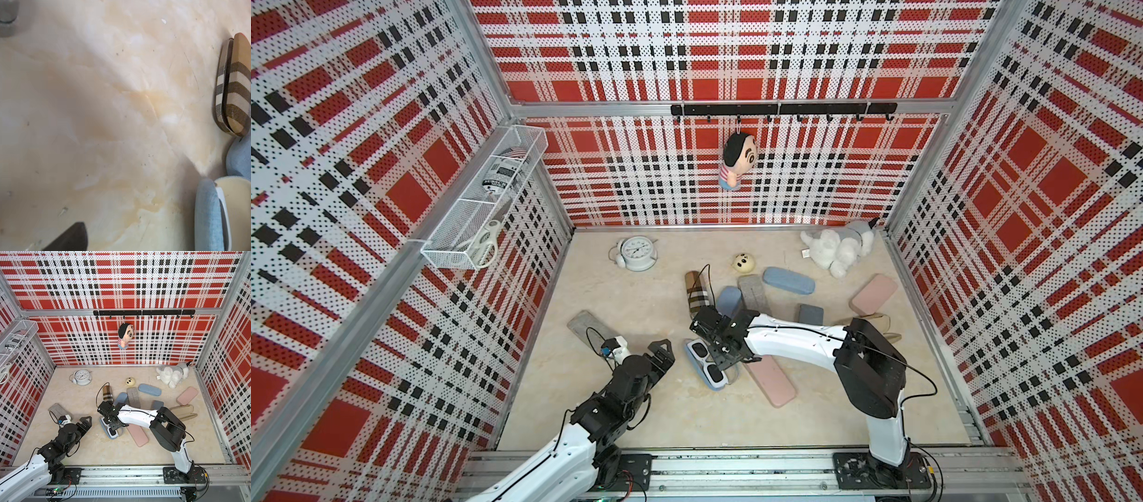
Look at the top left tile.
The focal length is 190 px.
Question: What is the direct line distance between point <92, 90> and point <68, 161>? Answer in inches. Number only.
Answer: 2.1

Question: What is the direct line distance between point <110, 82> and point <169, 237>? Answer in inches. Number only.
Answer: 5.6

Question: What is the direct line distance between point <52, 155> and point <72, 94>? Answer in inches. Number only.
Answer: 1.6

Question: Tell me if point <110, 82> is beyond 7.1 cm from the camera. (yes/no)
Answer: yes

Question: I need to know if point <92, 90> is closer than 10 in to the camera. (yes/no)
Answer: yes

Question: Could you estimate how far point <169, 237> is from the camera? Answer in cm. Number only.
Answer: 18.0

